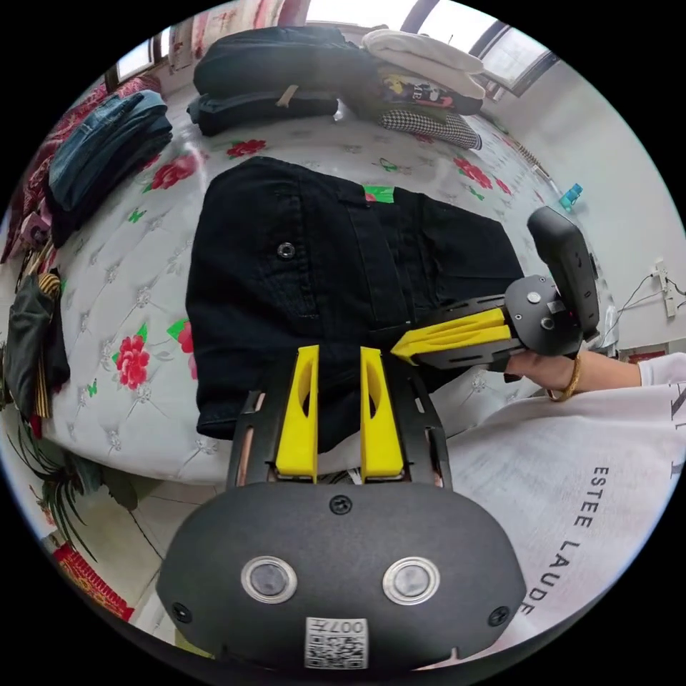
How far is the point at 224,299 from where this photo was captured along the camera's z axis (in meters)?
0.181

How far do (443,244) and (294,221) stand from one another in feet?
0.699

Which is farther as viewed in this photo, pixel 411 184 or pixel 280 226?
pixel 411 184

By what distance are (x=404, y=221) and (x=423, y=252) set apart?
0.055m

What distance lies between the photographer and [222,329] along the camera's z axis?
0.178 meters

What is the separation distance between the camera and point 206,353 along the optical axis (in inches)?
6.81

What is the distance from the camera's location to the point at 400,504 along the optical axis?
46 millimetres

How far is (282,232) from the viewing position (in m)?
0.180

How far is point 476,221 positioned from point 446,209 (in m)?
0.073

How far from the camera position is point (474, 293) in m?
0.259

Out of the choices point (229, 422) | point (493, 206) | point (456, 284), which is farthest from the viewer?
point (493, 206)

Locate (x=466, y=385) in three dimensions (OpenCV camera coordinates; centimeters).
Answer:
(17.7, 5.3, 26.0)

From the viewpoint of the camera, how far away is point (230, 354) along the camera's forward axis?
176 millimetres

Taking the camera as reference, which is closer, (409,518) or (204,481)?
(409,518)

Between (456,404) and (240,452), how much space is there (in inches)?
10.95

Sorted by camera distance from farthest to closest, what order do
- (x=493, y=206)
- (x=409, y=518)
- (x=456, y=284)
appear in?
(x=493, y=206)
(x=456, y=284)
(x=409, y=518)

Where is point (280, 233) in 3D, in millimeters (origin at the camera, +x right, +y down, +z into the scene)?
(-66, -118, 180)

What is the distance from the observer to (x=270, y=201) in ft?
0.548

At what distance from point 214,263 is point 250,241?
0.043m

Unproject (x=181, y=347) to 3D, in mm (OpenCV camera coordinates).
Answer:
(-206, -2, 204)

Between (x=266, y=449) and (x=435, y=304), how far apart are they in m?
0.254

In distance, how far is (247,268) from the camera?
0.592ft
